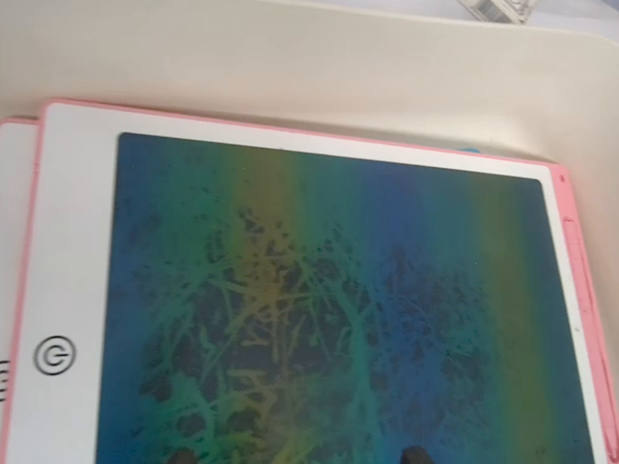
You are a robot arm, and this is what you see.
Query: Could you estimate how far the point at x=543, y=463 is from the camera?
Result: Around 0.197 m.
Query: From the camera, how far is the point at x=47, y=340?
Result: Somewhere near 0.144 m.
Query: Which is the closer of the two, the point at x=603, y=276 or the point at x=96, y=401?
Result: The point at x=96, y=401, by the look of it.
